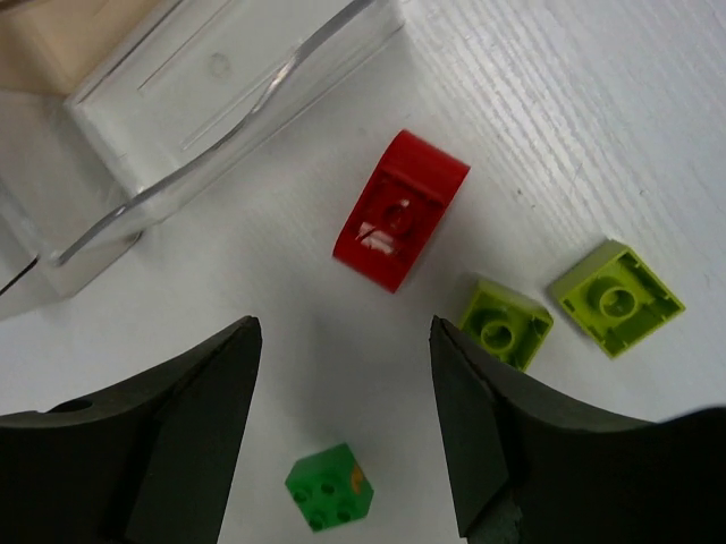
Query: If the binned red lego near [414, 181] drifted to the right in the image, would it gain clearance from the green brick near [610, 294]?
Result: No
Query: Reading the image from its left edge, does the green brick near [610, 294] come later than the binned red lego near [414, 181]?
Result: Yes
